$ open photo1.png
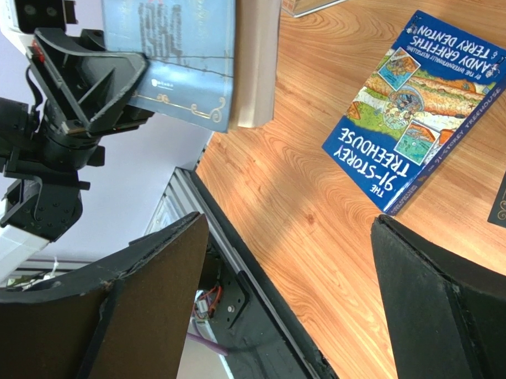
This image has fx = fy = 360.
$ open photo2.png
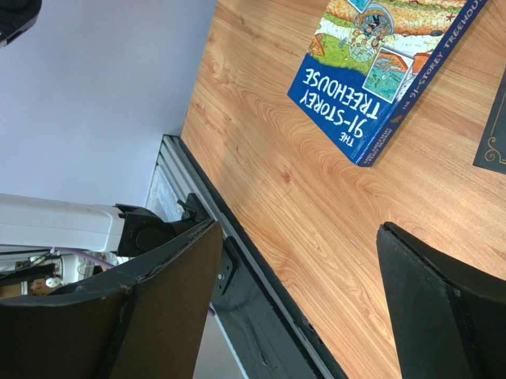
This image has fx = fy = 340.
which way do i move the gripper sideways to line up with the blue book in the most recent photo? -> Right
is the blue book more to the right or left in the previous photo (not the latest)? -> Right
